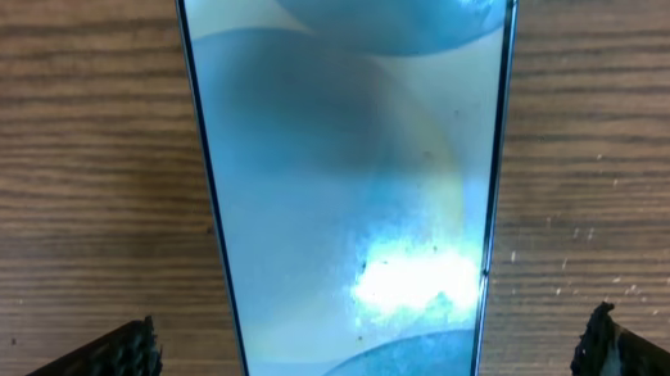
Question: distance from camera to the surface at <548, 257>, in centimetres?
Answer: 12.0 cm

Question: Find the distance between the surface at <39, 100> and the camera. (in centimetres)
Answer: 11.8 cm

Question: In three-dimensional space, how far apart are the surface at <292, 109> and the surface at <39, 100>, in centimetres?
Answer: 7.2 cm

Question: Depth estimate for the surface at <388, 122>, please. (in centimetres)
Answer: 10.0 cm

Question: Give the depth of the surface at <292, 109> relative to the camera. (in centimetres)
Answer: 10.2 cm

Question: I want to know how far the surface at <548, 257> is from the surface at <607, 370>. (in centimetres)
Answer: 4.4 cm

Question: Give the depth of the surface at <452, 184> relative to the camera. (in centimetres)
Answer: 10.5 cm

